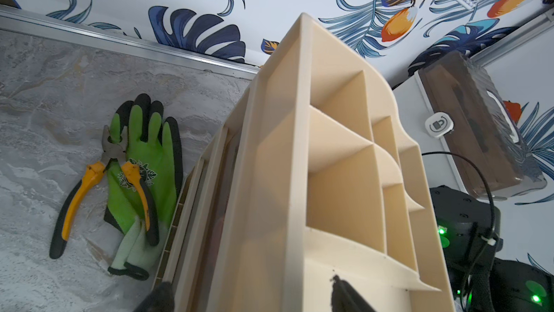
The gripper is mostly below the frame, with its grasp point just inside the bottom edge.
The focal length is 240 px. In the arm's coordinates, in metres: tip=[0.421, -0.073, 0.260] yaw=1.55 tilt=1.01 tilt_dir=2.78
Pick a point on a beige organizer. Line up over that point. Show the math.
Beige organizer: pixel (302, 214)
Going straight down, the gripper lands at: (254, 295)
Offset right in the picture ≈ 0.005 m
Offset up in the picture ≈ 0.026 m
Picture right, in the arm's axes = (cos(yaw), sin(yaw)) = (cos(1.55), sin(1.55)) = (0.021, 1.000)
Picture up, in the arm's axes = (-sin(yaw), cos(yaw)) = (-1.000, 0.021)
Move = offset right · picture right + offset up · picture up = 0.005 · (0.021, 1.000) + 0.026 · (-1.000, 0.021) = (-0.026, 0.006) m
New position = tip + move = (0.421, -0.073) + (-0.026, 0.006) = (0.395, -0.067) m
Length of the move = √((-0.026)² + 0.006²) = 0.027 m
Lined up already (within 0.02 m)? 0.027 ≥ 0.02, so no
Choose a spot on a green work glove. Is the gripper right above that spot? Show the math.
Green work glove: pixel (155, 149)
Going straight down, the gripper lands at: (254, 295)
Offset right in the picture ≈ -0.036 m
Offset up in the picture ≈ 0.168 m
Picture right, in the arm's axes = (cos(yaw), sin(yaw)) = (cos(1.55), sin(1.55)) = (0.021, 1.000)
Picture up, in the arm's axes = (-sin(yaw), cos(yaw)) = (-1.000, 0.021)
Move = offset right · picture right + offset up · picture up = -0.036 · (0.021, 1.000) + 0.168 · (-1.000, 0.021) = (-0.169, -0.032) m
New position = tip + move = (0.421, -0.073) + (-0.169, -0.032) = (0.252, -0.105) m
Length of the move = √((-0.169)² + (-0.032)²) = 0.172 m
Lined up (within 0.02 m)? 0.172 ≥ 0.02, so no
